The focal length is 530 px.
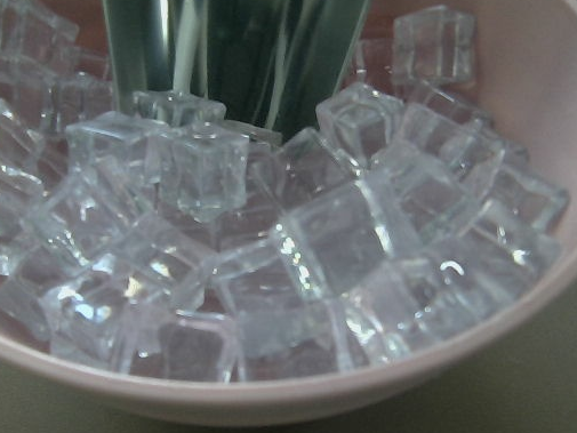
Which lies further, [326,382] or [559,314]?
[559,314]

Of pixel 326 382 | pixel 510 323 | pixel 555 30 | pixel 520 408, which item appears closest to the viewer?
pixel 326 382

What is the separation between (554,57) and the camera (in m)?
0.177

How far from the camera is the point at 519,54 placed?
191 mm

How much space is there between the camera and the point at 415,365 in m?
0.084

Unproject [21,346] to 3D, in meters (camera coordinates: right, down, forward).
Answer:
(-0.044, 0.021, 0.084)

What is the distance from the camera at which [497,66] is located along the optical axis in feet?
0.660

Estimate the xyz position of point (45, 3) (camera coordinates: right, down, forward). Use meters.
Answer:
(-0.096, -0.084, 0.208)

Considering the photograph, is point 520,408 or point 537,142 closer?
point 537,142

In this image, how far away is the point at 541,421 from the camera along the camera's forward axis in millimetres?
219

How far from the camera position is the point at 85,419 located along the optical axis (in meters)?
0.221

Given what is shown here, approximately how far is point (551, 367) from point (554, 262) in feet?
0.427

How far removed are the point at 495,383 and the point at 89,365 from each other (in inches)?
6.85

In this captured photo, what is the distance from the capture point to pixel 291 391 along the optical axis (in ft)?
0.254

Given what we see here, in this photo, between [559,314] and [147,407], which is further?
[559,314]

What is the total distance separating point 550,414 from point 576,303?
0.163ft

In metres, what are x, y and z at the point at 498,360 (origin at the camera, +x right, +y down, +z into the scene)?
(0.090, 0.062, 0.230)

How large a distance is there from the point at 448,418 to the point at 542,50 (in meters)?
0.144

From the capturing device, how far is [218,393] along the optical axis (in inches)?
2.95

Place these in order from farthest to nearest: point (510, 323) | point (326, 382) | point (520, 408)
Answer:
point (520, 408)
point (510, 323)
point (326, 382)

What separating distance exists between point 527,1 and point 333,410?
0.151m

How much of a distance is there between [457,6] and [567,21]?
0.168ft

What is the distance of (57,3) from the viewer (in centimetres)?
21.3
